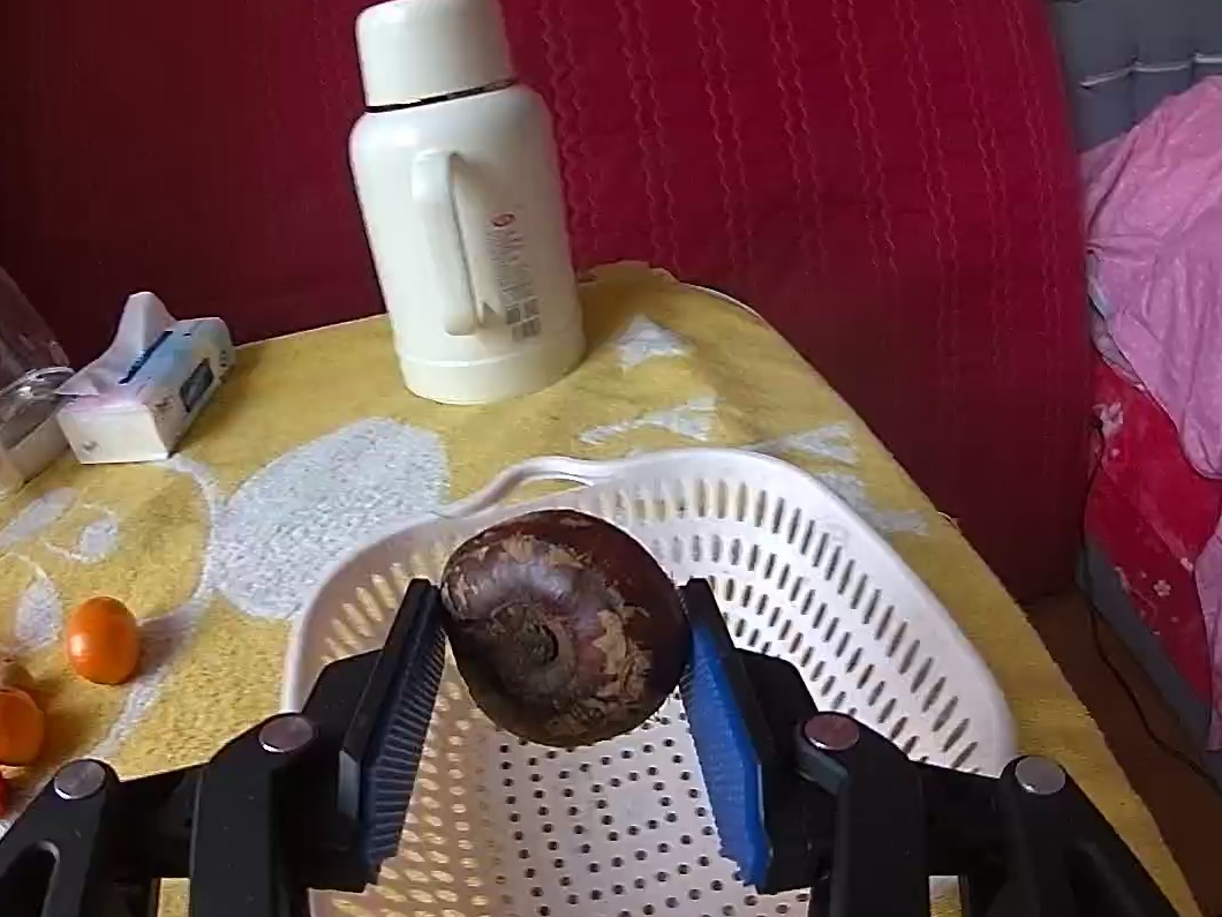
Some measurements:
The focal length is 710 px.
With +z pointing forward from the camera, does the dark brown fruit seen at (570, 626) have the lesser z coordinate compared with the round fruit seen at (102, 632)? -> yes
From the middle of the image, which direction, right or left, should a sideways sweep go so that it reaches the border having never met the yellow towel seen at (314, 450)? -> right
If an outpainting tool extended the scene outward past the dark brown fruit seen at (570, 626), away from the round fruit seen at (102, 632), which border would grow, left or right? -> right
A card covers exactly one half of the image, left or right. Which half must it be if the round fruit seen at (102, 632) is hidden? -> left
